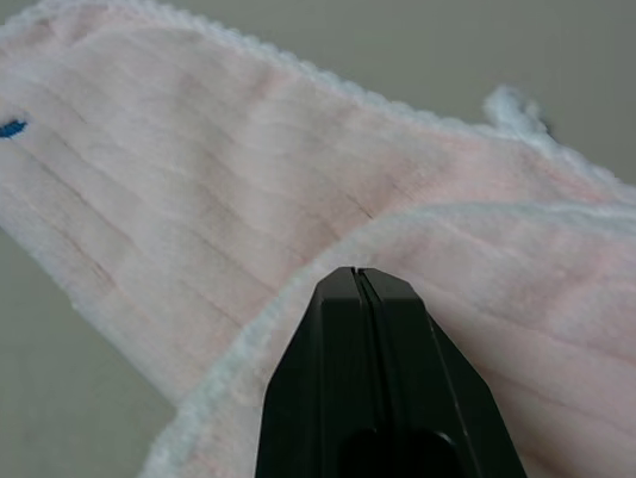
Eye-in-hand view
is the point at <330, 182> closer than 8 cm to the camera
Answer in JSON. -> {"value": false}
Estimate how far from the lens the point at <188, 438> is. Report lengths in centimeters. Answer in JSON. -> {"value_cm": 9.5}
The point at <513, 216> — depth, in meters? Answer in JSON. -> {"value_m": 0.107}
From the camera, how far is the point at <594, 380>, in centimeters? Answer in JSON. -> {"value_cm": 8.8}
